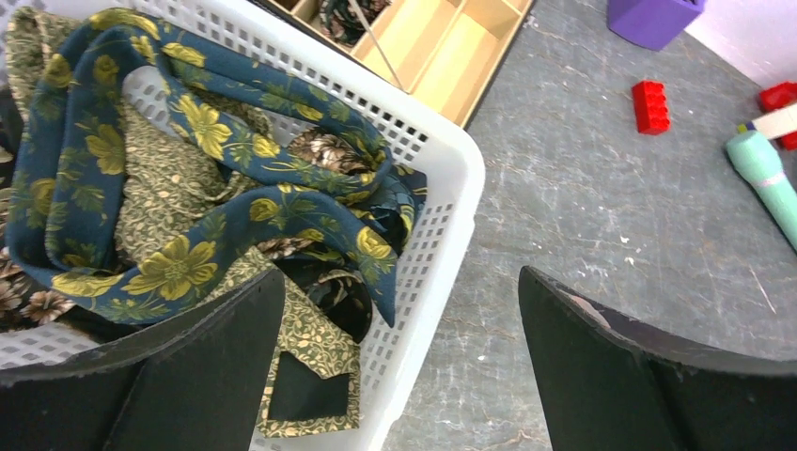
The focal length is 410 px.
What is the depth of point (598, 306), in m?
0.103
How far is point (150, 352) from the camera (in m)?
0.076
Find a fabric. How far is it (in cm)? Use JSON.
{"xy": [70, 164], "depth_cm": 25.1}
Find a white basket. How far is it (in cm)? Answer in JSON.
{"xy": [432, 146], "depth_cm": 30.9}
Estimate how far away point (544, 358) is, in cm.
12.1
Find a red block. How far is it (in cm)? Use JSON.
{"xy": [648, 96], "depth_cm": 49.9}
